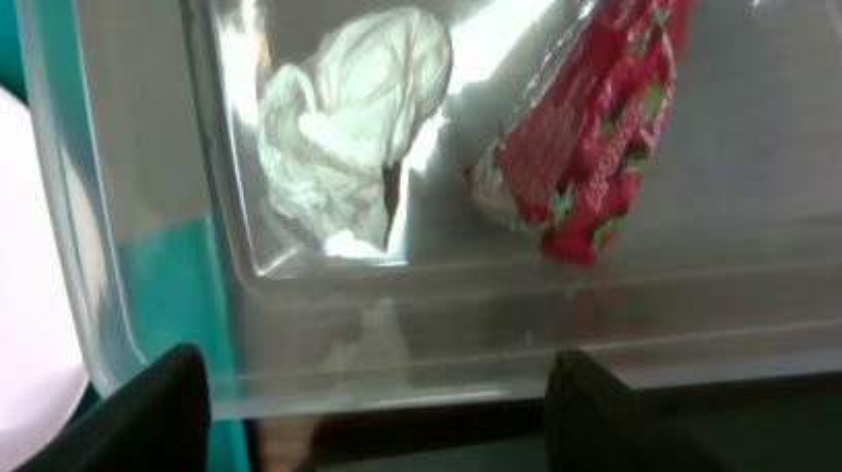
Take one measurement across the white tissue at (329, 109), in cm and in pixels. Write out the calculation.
Physical span ~ 5.2 cm
Edge pixels: (266, 84), (409, 142)
Apparent span = sqrt((409 - 266)**2 + (142 - 84)**2) = 154 px
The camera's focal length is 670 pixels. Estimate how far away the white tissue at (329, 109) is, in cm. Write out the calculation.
Depth = focal length * physical span / apparent span = 670 * 5.2 / 154 = 22.6 cm
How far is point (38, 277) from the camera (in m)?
0.28
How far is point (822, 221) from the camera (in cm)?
23.7
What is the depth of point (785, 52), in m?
0.24
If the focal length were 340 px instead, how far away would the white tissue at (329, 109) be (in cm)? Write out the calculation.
Depth = focal length * physical span / apparent span = 340 * 5.2 / 154 = 11.5 cm
